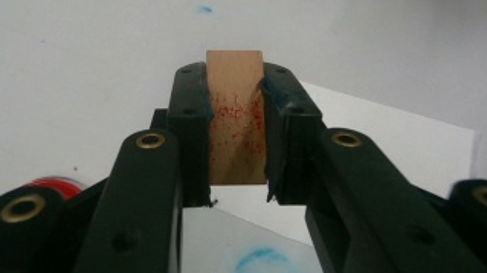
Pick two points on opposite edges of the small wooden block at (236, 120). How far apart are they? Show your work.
True span ≈ 4.1 cm
Edges: (234, 51), (238, 184)
Apparent span = sqrt((238 - 234)^2 + (184 - 51)^2) = 133 px
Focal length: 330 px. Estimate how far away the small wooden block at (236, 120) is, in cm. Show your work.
Depth = focal length * true span / apparent span = 330 * 4.1 / 133 = 10.2 cm
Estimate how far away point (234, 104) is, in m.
0.100
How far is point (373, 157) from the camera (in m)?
0.072
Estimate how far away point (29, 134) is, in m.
0.239
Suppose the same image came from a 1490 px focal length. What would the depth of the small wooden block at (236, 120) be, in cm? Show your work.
Depth = focal length * true span / apparent span = 1490 * 4.1 / 133 = 45.9 cm
